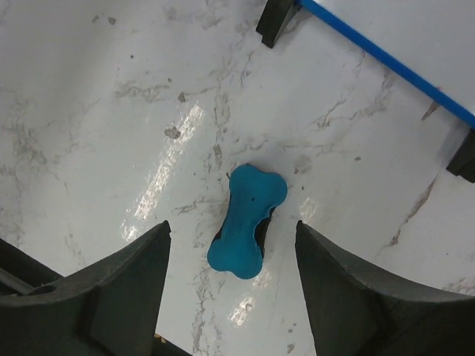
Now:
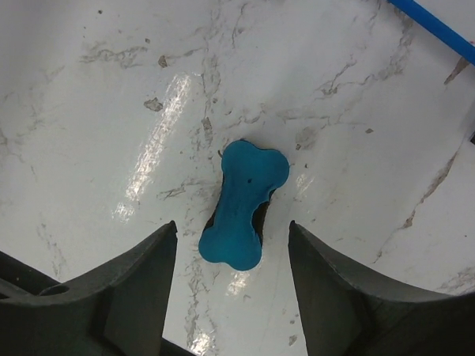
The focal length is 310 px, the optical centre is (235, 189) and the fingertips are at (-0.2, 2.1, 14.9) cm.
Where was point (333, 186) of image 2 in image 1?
[326, 206]
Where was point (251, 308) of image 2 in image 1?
[253, 317]
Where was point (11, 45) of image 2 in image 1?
[57, 83]
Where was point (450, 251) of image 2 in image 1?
[433, 267]
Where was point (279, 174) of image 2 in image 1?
[279, 194]
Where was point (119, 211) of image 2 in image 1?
[139, 224]
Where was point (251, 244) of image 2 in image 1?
[254, 255]
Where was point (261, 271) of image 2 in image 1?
[262, 282]
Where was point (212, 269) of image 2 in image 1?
[219, 279]
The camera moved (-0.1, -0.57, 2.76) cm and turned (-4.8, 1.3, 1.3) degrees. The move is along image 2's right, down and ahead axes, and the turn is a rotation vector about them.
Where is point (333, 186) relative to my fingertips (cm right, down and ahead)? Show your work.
In image 1: (326, 206)
Lens distortion: small, but there's too little parallax to triangulate reliably
Depth by eye ≈ 19.1 cm
Right of the camera = (x − centre x) × depth ÷ focal length = (333 − 235) × 19.1 ÷ 310 = 6.0 cm
Down from the camera = (y − centre y) × depth ÷ focal length = (186 − 189) × 19.1 ÷ 310 = -0.2 cm
Offset = (right, down, depth) − fingertips = (6.0, -0.2, 19.1) − (-0.2, 2.1, 14.9) = (6.2, -2.3, 4.2) cm
Would closing now pinch that exact spot? no
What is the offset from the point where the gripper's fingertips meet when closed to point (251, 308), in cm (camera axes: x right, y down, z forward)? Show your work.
In image 1: (253, 317)
Lens distortion: small
Without the rotation = (253, 317) rotated by (4.8, -1.3, -1.3) degrees = (248, 287)
Shift in y = 287 − 308 = -21 px
Pixels from centre = 287 − 189 = 98 px
Depth = (focal length × move down − pixels from centre × move ahead) ÷ shift = (310 × (-0.57) − 98 × 2.76) ÷ (-21) = (-176.7 − 270.48) ÷ (-21) = -447.18 ÷ (-21) = 21.3 cm
Right of the camera = (x − centre x) × depth ÷ focal length = (251 − 235) × 21.3 ÷ 310 = 1.1 cm
Down from the camera = (y − centre y) × depth ÷ focal length = (308 − 189) × 21.3 ÷ 310 = 8.2 cm
Offset = (right, down, depth) − fingertips = (1.1, 8.2, 21.3) − (-0.2, 2.1, 14.9) = (1.3, 6.1, 6.4) cm
Would closing now pinch that exact spot? no
